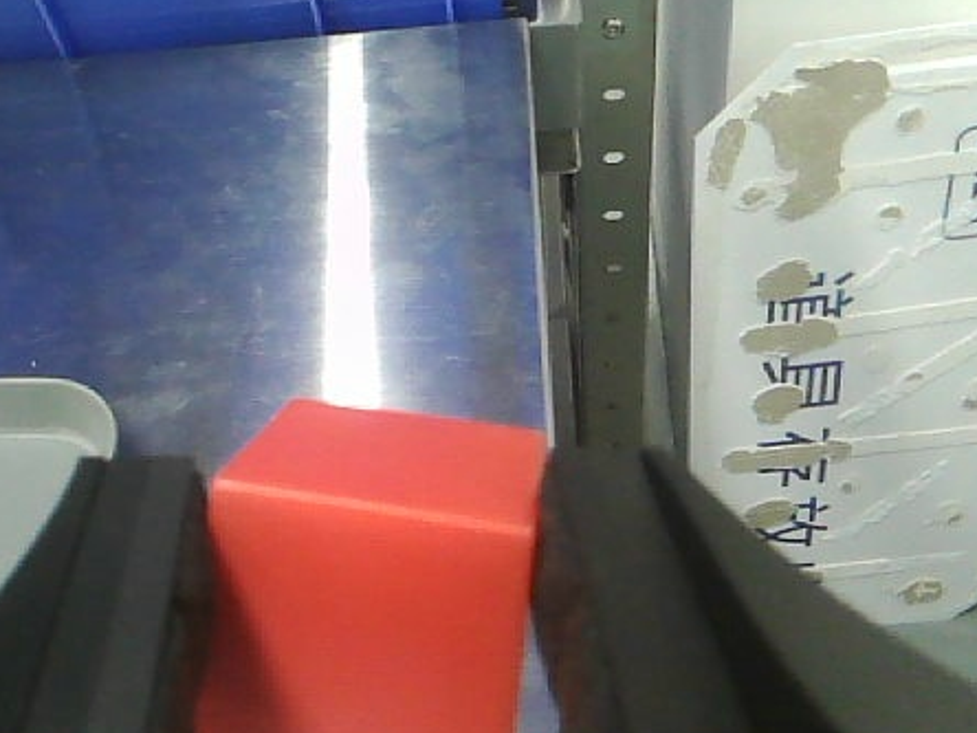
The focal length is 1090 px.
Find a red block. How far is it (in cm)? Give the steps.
Location: (372, 531)
Endpoints: (221, 590), (523, 623)
Size in pixels = sqrt((523 - 221)**2 + (623 - 590)**2) = 304 px
Real size ~ 3.0 cm
Depth = focal length * real size / size in pixels = 1090 * 3.0 / 304 = 10.8 cm
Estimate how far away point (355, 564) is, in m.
0.105
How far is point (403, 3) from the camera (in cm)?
52.4
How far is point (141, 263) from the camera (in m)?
0.416
